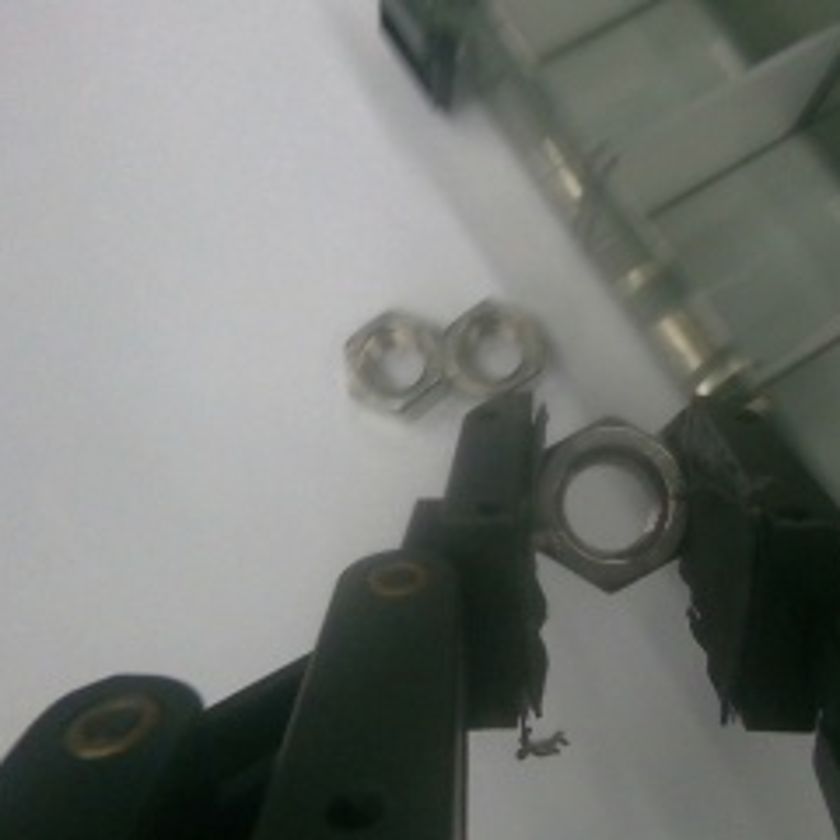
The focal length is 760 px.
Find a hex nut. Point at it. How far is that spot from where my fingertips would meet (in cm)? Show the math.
Where the fingertips would meet: at (594, 463), depth ≈ 11.2 cm
Hex nut: at (397, 330), depth ≈ 16.8 cm
Forward = object depth − fingertip depth = 16.8 − 11.2 = 5.6 cm
Right of the fingertips ≈ -3.9 cm
Down from the fingertips ≈ -2.6 cm
Distance = √(forward² + right² + down²) = √(5.6² + (-3.9)² + (-2.6)²) = 7.3 cm
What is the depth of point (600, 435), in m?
0.100
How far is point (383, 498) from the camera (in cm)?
16.8
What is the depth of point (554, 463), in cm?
9.9
